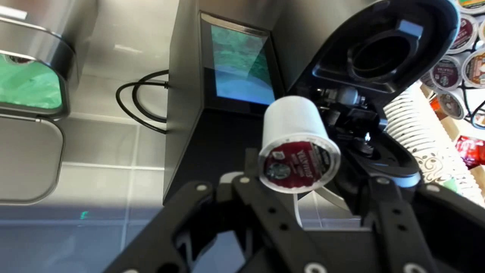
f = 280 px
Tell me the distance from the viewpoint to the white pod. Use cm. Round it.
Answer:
15 cm.
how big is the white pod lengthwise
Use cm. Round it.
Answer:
6 cm.
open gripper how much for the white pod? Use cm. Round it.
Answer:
4 cm.
